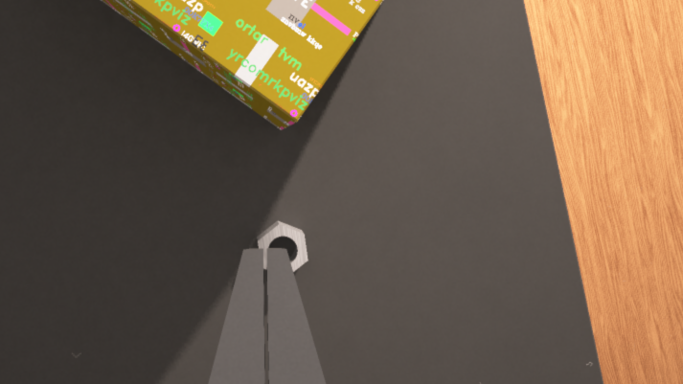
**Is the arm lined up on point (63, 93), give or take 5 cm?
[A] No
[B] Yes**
[A]

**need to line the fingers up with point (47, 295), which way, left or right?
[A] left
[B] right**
[A]

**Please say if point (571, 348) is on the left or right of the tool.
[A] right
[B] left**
[A]

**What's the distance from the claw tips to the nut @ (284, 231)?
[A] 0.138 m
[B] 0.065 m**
[A]

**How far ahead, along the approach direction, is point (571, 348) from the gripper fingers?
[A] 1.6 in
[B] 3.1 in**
[A]

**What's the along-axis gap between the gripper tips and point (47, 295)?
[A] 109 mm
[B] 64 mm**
[B]

